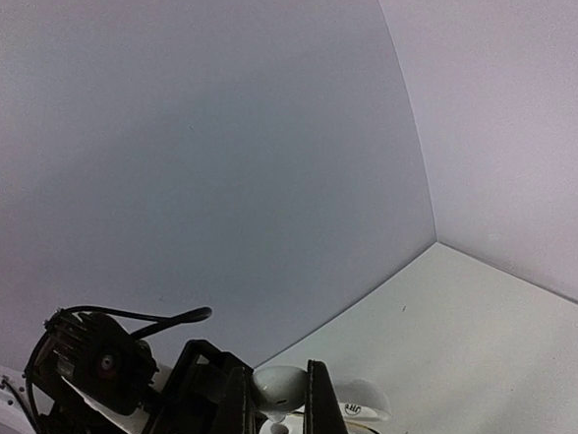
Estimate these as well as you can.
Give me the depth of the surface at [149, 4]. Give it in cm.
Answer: 38.1cm
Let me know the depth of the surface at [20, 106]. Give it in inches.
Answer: 13.3in
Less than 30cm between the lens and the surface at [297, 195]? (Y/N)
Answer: N
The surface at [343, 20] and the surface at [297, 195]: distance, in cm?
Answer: 31.9cm
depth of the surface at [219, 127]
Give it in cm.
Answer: 47.4cm
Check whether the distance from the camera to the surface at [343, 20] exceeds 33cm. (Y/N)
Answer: Y
